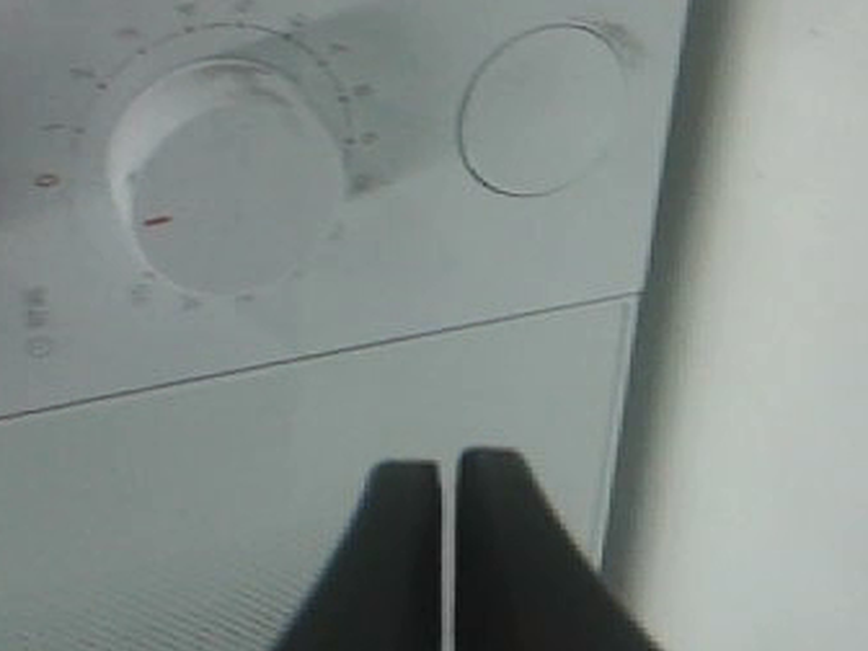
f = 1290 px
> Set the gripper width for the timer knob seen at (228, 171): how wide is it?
1.4 inches
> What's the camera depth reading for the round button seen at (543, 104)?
9.4 inches
